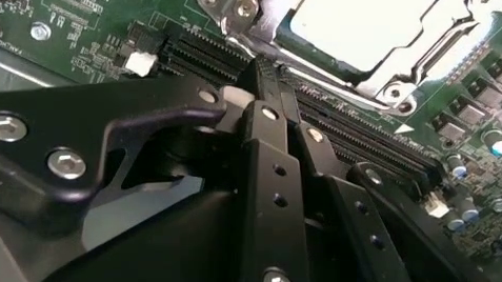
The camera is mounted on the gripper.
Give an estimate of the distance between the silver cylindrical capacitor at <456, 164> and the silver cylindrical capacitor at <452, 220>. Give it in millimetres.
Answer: 38 mm
